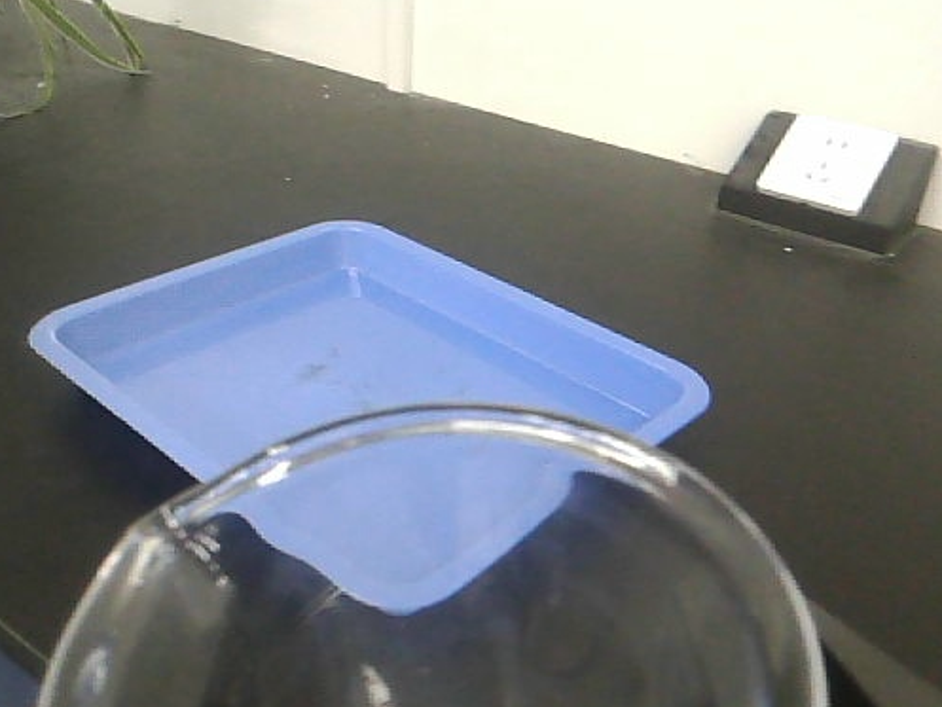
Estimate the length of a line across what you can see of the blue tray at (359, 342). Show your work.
Physical size ~ 31.2 cm
Endpoints: (58, 367), (596, 324)
Size in pixels = sqrt((596 - 58)**2 + (367 - 324)**2) = 540 px
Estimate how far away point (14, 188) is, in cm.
79.2
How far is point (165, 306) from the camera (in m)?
0.604
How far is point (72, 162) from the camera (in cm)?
84.4
